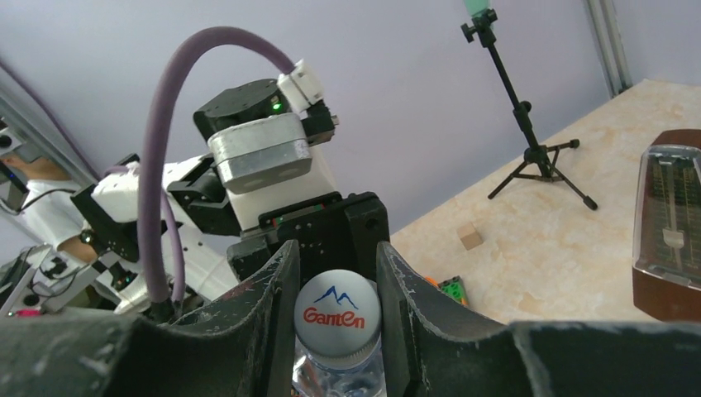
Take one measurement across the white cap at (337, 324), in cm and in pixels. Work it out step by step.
True span ≈ 3.1 cm
Edges: (337, 270), (337, 368)
Span in the image = 368 - 270 = 98 px
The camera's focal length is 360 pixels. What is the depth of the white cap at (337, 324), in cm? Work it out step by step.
Distance from the camera = focal length × true span / span in the image = 360 × 3.1 / 98 = 11.4 cm
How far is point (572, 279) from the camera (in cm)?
46.9
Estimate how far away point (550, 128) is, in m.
0.79
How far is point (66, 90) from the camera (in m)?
0.65
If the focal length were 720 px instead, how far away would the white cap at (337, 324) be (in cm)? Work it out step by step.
Distance from the camera = focal length × true span / span in the image = 720 × 3.1 / 98 = 22.8 cm
